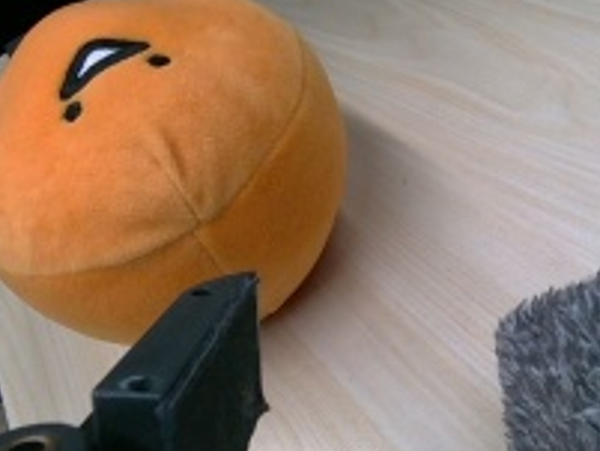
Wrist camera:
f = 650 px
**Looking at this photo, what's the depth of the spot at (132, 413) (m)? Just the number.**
0.069

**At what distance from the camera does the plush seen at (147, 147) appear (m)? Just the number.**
0.176

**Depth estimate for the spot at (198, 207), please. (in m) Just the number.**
0.178

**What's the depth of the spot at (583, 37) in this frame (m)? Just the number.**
0.267

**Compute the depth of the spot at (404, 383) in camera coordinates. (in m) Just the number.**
0.191

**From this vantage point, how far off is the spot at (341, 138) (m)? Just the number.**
0.215

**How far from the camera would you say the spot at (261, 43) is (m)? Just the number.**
0.202

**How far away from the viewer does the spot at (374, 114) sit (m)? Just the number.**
0.295

